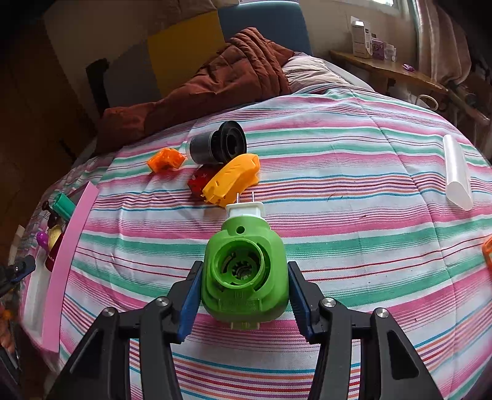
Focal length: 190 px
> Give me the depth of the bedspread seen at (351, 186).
17.3 cm.
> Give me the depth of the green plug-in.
9.6 cm.
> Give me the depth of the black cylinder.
19.6 cm.
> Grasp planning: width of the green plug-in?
4.7 cm.
